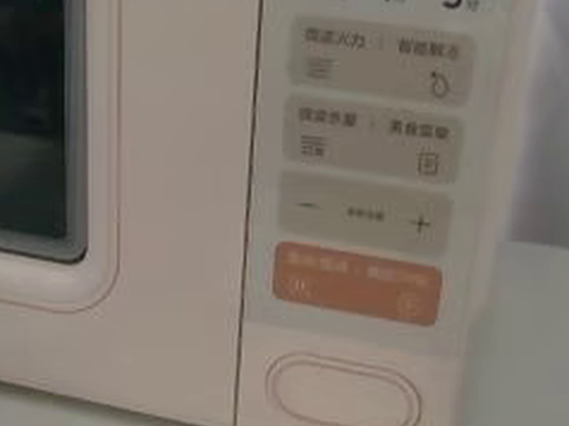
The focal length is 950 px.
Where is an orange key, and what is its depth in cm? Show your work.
Pixel: (359, 283)
Opposite edges: (273, 268), (438, 298)
Apparent size = √((438 − 273)² + (298 − 268)²) = 168 px
Actual size ≈ 5.8 cm
Distance from the camera = focal length × actual size ÷ apparent size = 950 × 5.8 ÷ 168 = 32.8 cm
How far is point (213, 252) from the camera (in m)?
0.34
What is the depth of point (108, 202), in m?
0.34
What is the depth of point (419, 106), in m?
0.30
